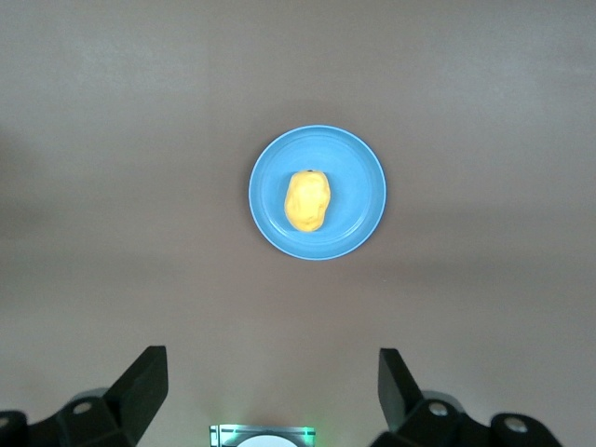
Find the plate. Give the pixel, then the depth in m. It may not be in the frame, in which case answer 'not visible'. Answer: <358, 200>, 0.543 m
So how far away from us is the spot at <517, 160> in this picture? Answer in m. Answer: approx. 0.530 m
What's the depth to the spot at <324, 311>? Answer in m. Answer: approx. 0.598 m
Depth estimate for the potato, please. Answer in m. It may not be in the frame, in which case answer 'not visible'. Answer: approx. 0.505 m
